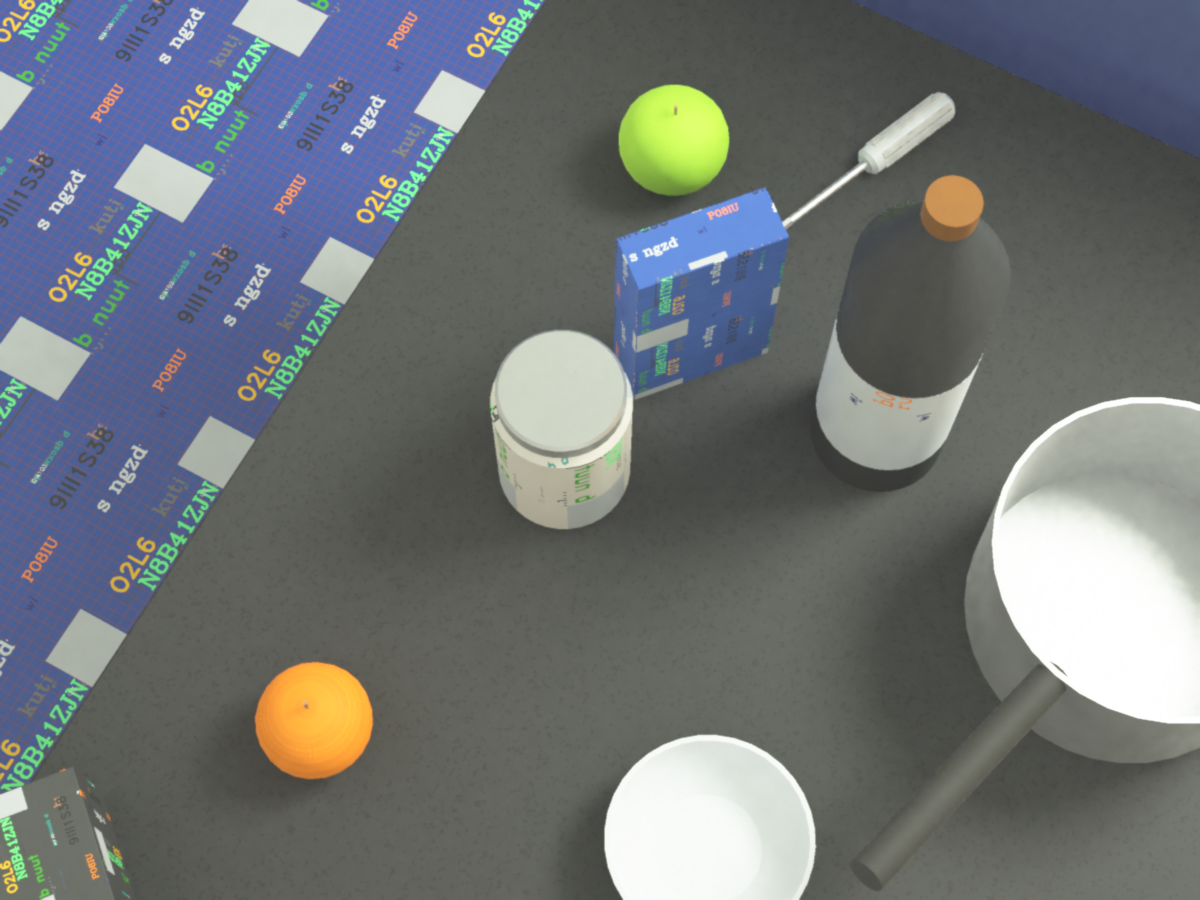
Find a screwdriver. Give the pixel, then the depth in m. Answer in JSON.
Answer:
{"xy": [889, 145], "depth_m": 1.382}

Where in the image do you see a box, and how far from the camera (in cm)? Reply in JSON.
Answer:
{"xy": [697, 292], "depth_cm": 121.5}

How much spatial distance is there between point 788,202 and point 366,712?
46.2cm

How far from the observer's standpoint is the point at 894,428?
1.21 m

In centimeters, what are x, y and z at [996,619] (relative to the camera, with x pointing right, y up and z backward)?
(23.5, -10.0, -119.1)

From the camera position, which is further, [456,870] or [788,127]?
[788,127]

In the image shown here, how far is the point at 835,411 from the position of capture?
1.24 metres

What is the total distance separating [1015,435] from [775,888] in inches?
13.50

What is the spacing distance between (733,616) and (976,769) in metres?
0.22

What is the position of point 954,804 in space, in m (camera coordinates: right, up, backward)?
(0.195, -0.195, -1.105)

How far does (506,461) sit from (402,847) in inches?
9.58

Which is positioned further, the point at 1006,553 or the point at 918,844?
the point at 1006,553

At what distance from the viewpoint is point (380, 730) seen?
125.2 centimetres

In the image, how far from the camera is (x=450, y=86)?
227.9 cm

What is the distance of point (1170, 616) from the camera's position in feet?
4.18

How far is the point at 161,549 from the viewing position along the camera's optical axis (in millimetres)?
2074

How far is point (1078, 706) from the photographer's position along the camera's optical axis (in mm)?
1164

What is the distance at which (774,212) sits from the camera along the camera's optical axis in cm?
119.8

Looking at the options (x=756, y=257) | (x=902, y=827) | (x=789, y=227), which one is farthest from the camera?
(x=789, y=227)
